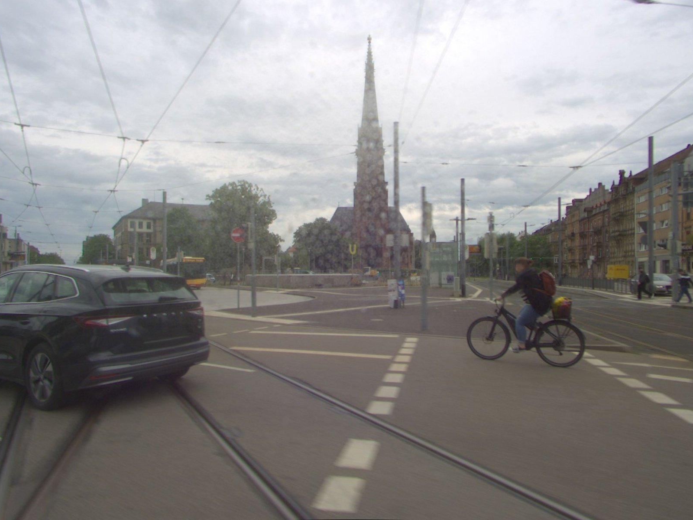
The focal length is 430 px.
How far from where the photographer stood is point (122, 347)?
4.47 metres

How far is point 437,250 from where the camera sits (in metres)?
40.6

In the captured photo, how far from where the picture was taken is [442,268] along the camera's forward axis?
40508mm

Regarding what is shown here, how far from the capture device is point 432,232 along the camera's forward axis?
444 inches

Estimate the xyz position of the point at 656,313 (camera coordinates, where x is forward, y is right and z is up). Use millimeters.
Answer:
(16871, 12402, -2055)

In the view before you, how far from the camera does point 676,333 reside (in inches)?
432

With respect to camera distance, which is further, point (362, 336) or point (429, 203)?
point (429, 203)

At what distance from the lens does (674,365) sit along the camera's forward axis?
7.03m

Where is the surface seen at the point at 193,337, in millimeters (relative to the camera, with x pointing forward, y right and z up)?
(5182, -1859, -910)

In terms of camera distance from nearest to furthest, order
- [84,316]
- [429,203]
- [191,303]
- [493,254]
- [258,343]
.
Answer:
[84,316], [191,303], [258,343], [429,203], [493,254]

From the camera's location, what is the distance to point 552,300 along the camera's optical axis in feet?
21.5

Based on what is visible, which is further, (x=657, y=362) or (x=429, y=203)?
(x=429, y=203)

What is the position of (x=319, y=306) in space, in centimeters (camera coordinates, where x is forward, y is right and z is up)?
(2000, -124, -210)

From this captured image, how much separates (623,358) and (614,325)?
6.13 meters

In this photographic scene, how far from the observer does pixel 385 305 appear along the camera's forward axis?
66.3 feet

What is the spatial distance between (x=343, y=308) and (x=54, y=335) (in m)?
14.7

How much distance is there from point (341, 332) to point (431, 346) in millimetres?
2829

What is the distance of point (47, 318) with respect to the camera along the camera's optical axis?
482 cm

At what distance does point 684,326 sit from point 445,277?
2724 cm

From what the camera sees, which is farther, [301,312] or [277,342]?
[301,312]

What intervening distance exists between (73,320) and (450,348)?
6.49m

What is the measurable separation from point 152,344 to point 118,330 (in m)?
0.36

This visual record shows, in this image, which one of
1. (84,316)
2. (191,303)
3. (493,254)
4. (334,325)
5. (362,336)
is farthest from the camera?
(493,254)
